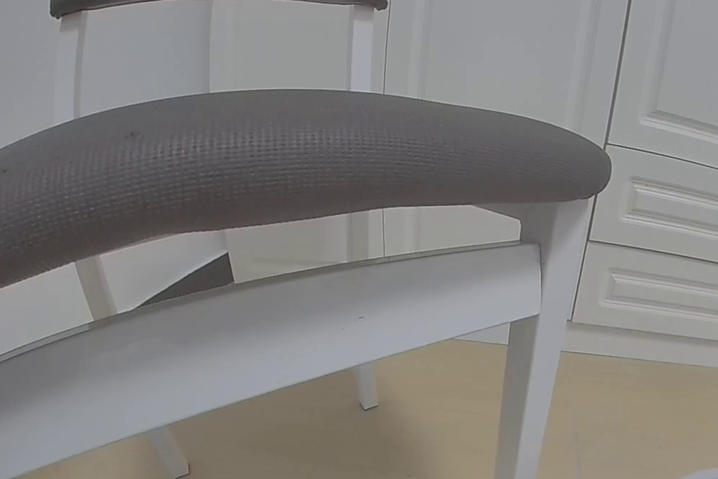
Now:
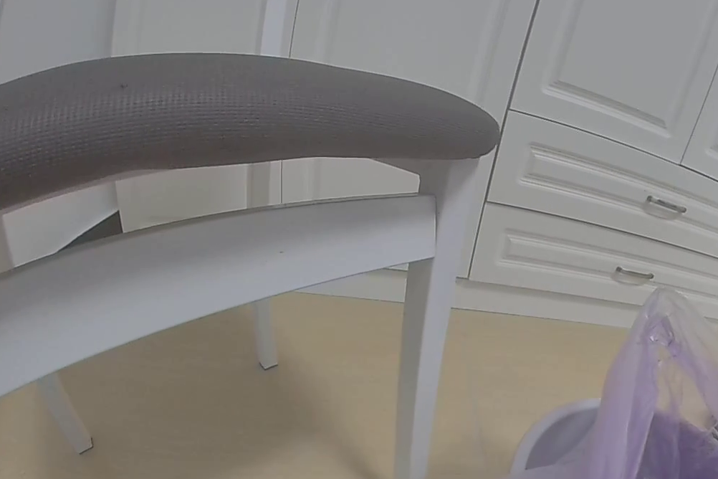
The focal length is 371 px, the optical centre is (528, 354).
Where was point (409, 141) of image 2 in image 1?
[507, 183]
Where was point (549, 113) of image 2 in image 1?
[649, 145]
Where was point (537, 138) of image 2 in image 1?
[638, 171]
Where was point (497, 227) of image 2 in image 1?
[601, 267]
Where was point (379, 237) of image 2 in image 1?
[477, 295]
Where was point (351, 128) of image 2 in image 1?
[434, 170]
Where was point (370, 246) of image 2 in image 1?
[466, 305]
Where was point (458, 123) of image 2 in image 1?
[563, 160]
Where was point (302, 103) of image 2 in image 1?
[369, 142]
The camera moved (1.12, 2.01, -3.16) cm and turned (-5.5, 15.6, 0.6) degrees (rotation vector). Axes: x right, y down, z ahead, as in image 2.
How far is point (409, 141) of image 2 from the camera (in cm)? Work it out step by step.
Same point in image 1: (507, 183)
Lens distortion: too large to triangulate
Depth ~ 14.4 cm
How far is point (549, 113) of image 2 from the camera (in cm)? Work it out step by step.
Same point in image 1: (649, 145)
Lens distortion: too large to triangulate
Depth ~ 62.7 cm
